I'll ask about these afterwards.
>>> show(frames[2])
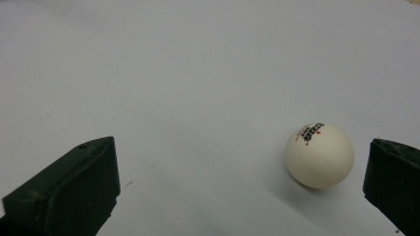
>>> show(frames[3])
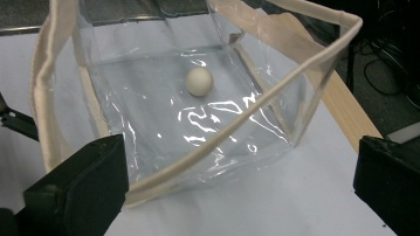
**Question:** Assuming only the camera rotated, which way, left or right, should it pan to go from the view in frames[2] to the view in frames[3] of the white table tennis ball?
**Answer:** right

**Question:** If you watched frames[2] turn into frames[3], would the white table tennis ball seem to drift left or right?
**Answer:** left

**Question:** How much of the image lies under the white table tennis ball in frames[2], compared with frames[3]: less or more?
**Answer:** less

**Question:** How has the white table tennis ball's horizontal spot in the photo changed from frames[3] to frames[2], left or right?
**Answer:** right

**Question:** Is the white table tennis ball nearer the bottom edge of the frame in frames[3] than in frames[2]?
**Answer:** no

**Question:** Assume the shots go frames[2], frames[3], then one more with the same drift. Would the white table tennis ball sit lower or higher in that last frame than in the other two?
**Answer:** higher

